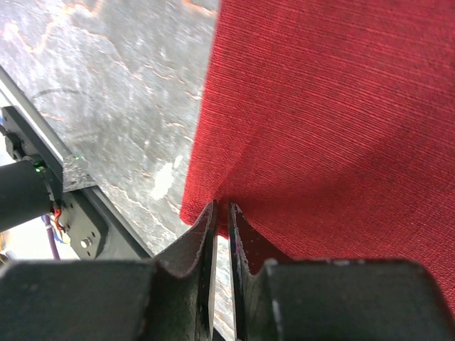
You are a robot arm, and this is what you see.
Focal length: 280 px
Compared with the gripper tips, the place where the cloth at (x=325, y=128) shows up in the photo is higher.
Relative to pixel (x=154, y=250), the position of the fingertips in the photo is higher.
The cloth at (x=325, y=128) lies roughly 6.8 centimetres from the fingertips.
